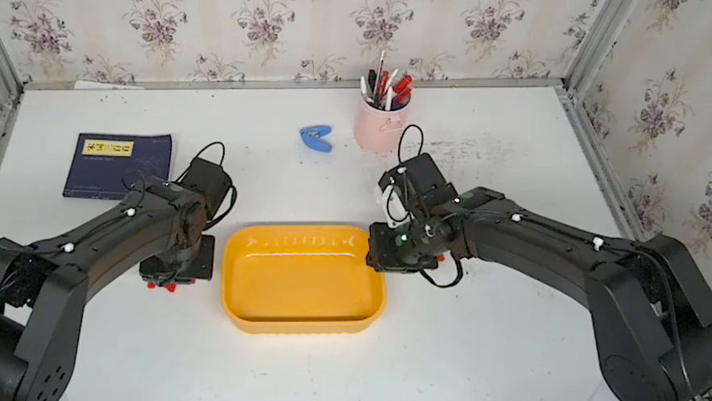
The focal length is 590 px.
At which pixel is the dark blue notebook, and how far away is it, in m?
(103, 166), 1.079 m
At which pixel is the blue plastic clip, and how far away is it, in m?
(313, 137), 1.126 m
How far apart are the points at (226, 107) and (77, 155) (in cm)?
30.8
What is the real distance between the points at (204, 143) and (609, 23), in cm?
81.0
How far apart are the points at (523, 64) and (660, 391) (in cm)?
89.6
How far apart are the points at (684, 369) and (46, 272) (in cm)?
52.6
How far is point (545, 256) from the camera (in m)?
0.566
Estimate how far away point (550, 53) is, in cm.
122.5
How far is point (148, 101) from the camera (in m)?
1.220
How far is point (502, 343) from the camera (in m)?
0.890
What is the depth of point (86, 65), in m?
1.225
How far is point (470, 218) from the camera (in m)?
0.655
